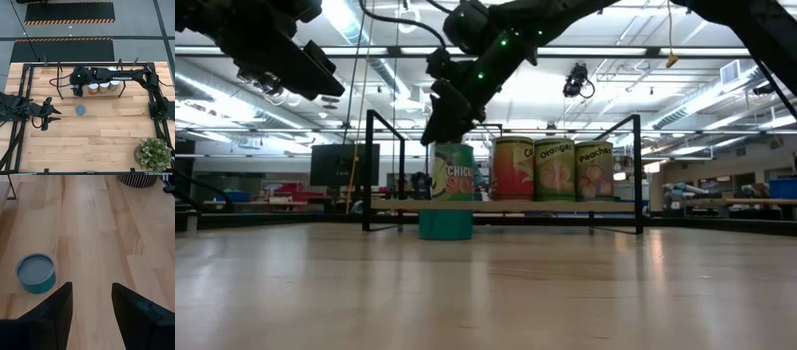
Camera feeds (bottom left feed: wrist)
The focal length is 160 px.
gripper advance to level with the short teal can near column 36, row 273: 14.1 cm
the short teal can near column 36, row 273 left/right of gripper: left
